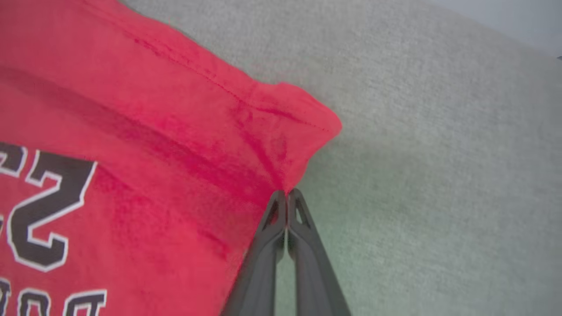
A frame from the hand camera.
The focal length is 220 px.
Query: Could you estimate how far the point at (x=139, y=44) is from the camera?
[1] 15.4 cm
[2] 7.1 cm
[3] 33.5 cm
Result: 1
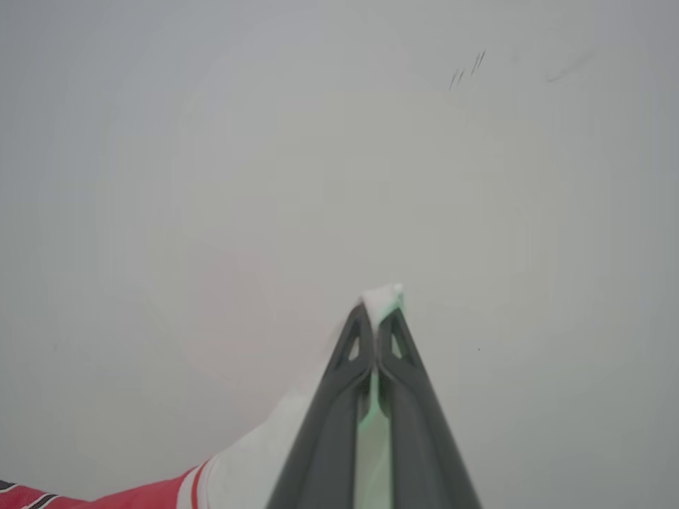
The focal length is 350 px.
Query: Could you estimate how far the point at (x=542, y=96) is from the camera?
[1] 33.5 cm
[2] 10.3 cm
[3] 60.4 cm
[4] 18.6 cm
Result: 1
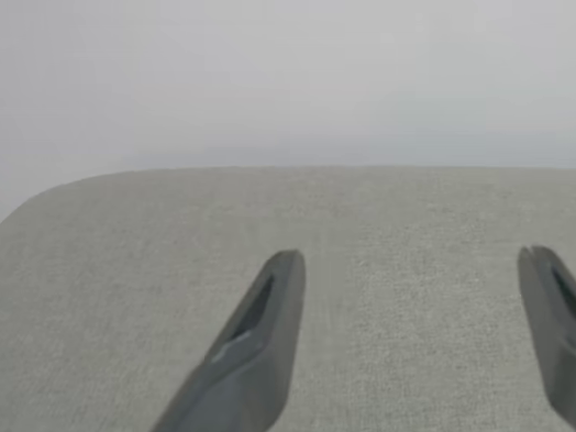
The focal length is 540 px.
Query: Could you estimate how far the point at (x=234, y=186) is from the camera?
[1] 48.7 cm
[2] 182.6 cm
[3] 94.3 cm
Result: 1
